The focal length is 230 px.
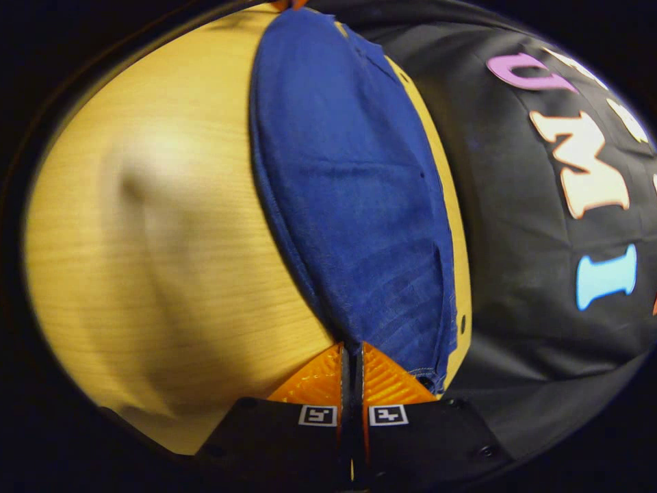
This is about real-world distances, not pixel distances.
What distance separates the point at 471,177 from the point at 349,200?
1.727 ft

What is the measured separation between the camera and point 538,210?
346 millimetres

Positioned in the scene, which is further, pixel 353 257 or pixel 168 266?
pixel 353 257

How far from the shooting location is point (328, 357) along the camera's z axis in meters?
0.113

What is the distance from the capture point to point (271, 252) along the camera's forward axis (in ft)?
0.369

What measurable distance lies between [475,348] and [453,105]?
91.8 centimetres

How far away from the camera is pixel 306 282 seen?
12.1cm

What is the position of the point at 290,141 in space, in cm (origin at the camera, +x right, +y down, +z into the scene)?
(-2.5, -7.3, 12.0)

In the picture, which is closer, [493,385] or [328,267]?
[328,267]

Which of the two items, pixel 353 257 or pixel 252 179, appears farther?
pixel 353 257

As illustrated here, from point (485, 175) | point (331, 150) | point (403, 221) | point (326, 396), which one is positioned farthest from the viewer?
point (485, 175)

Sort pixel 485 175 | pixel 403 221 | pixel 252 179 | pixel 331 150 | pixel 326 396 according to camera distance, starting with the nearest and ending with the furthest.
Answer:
pixel 326 396
pixel 252 179
pixel 331 150
pixel 403 221
pixel 485 175

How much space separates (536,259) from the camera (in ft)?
1.242

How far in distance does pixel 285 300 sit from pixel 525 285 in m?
0.645

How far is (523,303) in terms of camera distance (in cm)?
41.8

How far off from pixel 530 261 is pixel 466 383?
58.1 cm

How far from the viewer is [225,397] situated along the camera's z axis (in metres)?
0.073

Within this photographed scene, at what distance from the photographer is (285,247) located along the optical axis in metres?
0.116

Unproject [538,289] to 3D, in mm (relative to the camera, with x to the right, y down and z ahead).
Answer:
(576, 135, 379)

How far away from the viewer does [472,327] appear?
0.553 metres

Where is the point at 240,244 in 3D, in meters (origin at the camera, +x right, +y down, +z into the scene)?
(-0.043, -0.001, 0.101)

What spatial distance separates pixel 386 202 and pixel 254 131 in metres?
0.129

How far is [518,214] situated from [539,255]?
0.140 m
